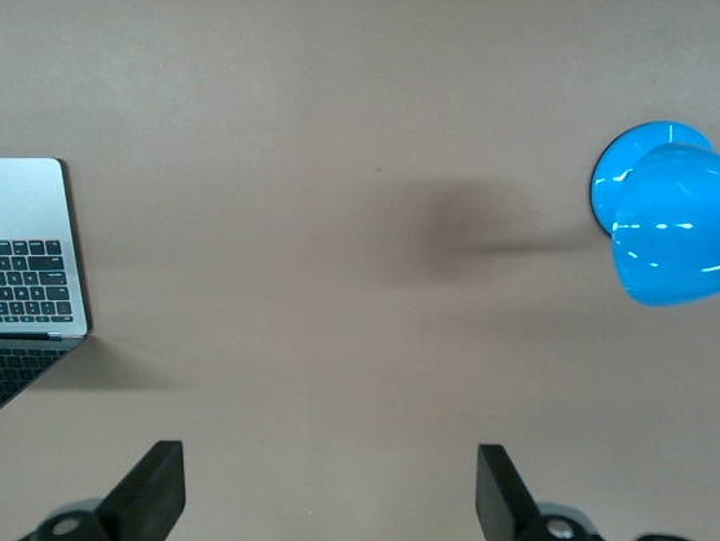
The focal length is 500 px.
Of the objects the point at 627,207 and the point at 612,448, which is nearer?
the point at 627,207

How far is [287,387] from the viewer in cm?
63.1

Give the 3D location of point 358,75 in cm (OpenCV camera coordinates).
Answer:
(-0.1, -21.0, 53.8)

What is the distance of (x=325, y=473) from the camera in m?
0.662

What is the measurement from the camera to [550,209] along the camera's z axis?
572mm

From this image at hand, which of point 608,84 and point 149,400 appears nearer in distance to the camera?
point 608,84

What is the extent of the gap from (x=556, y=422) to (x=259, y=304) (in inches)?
16.07

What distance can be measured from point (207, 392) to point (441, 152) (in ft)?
1.347

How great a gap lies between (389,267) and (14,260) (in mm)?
439

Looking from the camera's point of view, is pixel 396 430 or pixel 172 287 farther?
pixel 396 430

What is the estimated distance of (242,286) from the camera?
23.57 inches

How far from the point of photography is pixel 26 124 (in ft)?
1.816

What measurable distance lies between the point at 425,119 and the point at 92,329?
47.0 cm

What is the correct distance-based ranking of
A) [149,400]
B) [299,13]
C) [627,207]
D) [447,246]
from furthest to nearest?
[149,400], [447,246], [299,13], [627,207]

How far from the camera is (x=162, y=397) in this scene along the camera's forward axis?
63.6 cm

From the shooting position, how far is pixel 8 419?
647 millimetres

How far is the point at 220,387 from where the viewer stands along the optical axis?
2.072ft

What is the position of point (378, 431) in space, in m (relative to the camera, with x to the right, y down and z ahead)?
(0.023, 0.208, 0.645)

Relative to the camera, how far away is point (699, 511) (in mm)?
672

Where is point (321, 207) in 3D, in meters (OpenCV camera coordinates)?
(-0.044, -0.072, 0.574)

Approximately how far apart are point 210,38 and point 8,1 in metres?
0.210

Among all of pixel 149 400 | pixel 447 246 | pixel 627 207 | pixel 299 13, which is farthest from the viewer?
pixel 149 400

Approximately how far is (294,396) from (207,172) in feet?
0.957
